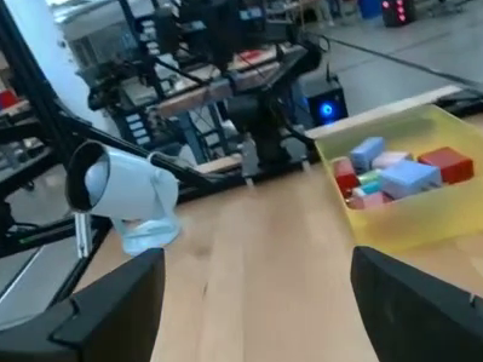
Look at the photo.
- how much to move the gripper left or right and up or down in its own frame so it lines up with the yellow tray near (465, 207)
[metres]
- The gripper should go 0.236 metres right and 0.096 metres down.
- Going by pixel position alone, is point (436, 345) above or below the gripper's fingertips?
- In the camera image, point (436, 345) is below the gripper's fingertips.
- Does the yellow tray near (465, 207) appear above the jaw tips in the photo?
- Yes.
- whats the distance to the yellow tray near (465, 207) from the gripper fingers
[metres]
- Around 0.377 metres, I'd say.
